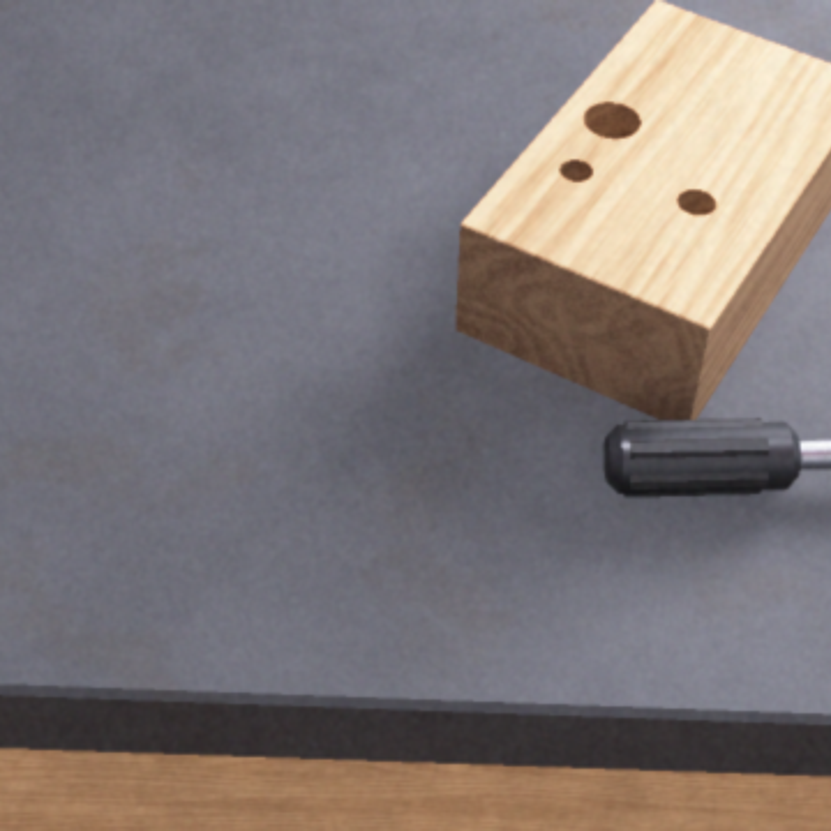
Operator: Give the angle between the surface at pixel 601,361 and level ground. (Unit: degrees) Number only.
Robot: 90
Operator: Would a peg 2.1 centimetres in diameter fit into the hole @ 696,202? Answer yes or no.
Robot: no
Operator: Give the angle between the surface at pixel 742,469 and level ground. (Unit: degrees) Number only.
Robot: 53
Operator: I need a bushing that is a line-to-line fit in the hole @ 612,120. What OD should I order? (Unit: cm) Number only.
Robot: 1.8
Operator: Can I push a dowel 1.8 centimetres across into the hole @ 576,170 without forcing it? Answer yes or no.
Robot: no
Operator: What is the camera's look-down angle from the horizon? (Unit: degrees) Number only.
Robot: 49
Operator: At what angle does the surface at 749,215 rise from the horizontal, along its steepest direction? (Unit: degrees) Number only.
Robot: 0
